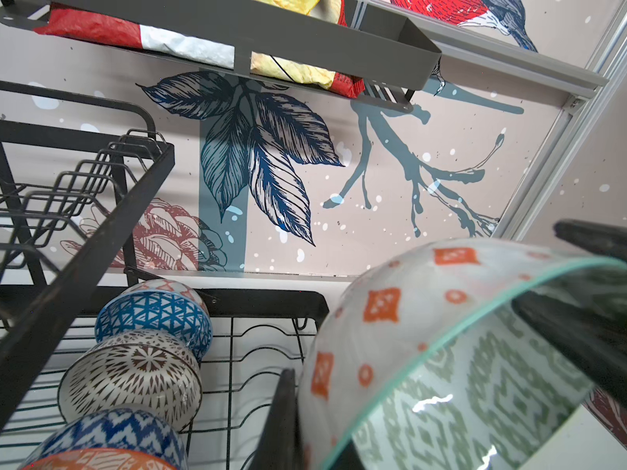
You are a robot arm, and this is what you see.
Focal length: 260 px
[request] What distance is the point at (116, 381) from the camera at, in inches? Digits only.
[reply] 10.3
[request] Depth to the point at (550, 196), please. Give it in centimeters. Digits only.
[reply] 55.1
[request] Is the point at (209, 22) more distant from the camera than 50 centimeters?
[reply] No
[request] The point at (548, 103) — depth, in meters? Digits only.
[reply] 0.502
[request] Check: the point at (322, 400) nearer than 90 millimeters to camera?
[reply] Yes
